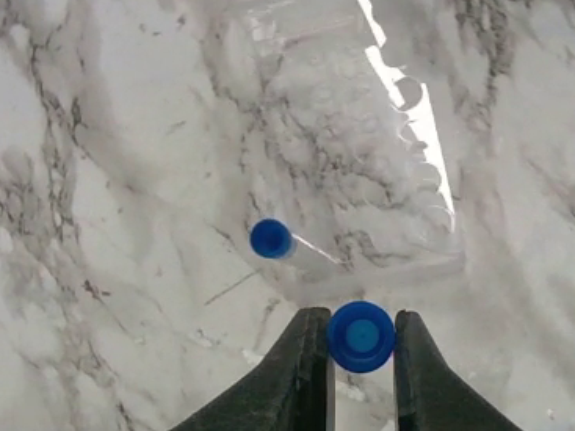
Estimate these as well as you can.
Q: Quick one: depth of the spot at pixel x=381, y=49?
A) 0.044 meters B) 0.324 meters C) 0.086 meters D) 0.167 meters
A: B
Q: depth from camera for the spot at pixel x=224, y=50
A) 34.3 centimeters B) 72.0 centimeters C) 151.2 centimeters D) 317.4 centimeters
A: A
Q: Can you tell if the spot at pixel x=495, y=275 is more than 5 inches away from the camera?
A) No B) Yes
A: B
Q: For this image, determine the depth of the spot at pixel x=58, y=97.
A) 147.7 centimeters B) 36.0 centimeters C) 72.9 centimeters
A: B
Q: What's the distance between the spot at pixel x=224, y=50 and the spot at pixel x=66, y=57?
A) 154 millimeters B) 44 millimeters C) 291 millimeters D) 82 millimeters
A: D
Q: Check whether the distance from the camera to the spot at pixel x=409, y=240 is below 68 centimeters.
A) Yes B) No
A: A
